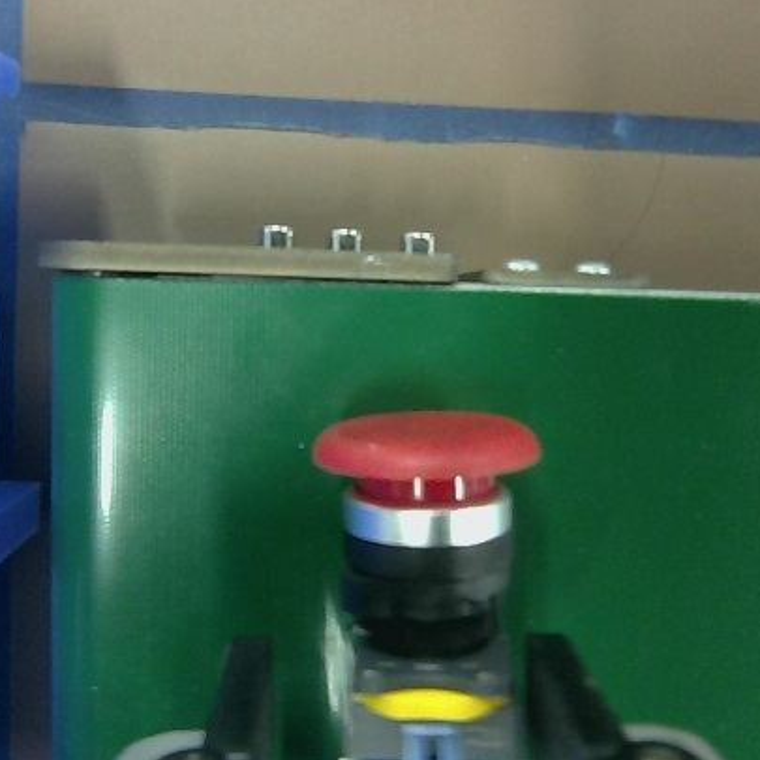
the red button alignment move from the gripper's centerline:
right by 0.5 cm, up by 4.6 cm
